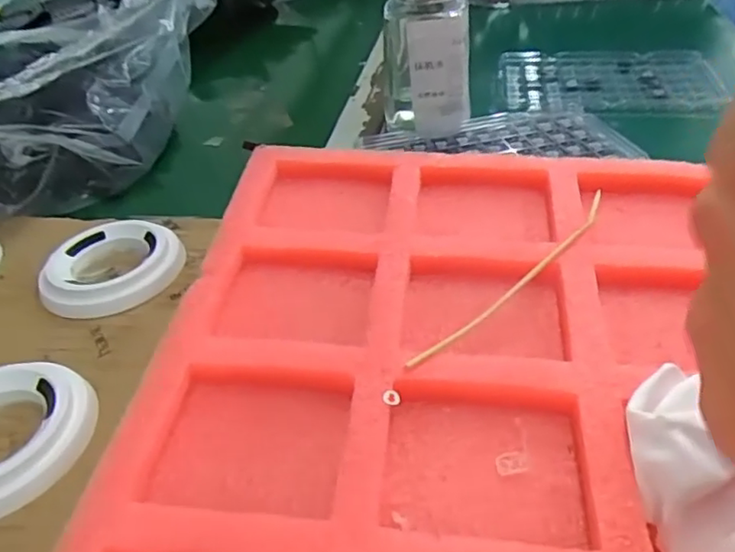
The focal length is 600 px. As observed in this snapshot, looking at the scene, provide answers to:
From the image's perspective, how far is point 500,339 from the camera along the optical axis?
23.8 centimetres

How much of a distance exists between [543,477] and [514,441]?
1.5 centimetres

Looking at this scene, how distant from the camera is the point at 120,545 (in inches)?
6.88

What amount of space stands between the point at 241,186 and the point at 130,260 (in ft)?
0.25

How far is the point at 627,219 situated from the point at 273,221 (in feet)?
0.56

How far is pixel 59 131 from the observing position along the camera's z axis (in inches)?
14.03

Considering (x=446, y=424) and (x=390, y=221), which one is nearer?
(x=446, y=424)

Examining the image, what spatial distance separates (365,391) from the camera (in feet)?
0.70

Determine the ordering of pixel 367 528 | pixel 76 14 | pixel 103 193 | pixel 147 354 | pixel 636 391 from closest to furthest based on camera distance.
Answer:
pixel 367 528, pixel 636 391, pixel 147 354, pixel 103 193, pixel 76 14

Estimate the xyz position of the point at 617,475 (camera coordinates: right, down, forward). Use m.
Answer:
(0.077, 0.061, 0.184)

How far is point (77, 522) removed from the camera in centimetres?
17.7

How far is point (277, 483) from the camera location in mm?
201

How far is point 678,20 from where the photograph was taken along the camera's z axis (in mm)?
674

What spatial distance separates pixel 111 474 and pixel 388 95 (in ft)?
1.04

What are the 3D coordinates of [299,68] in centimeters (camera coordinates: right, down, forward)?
(-8.6, -26.3, 75.5)

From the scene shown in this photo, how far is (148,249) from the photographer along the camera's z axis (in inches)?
12.73

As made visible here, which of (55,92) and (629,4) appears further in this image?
(629,4)

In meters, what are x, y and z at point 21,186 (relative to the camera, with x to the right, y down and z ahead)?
(-0.212, -0.055, 0.366)

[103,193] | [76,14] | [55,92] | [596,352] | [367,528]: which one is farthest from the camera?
[76,14]

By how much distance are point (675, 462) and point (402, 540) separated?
0.08m

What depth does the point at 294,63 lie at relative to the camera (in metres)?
0.75

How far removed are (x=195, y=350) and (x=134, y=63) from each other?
25.0cm

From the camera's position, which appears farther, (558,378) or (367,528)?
(558,378)
